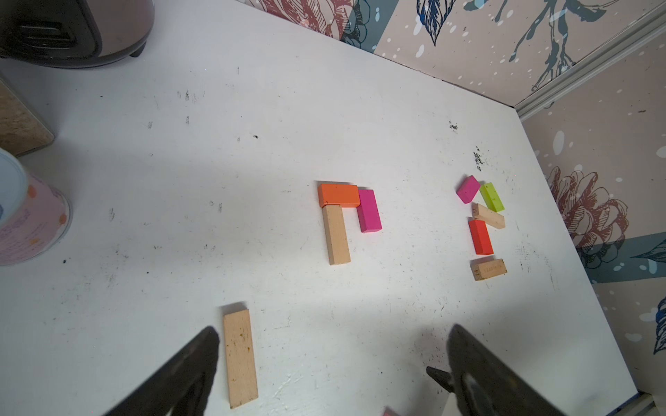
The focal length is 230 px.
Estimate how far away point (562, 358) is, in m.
0.431
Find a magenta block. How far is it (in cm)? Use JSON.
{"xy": [468, 189], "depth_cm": 46.8}
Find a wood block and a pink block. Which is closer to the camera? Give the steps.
Wood block: at (241, 373), depth ≈ 22.0 cm
Pink block: at (368, 213), depth ≈ 34.6 cm
Depths: 22.0 < 34.6
Closer: wood block
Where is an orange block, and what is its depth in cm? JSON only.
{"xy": [336, 194], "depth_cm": 33.4}
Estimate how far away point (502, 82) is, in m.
0.684
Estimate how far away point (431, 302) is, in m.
0.354
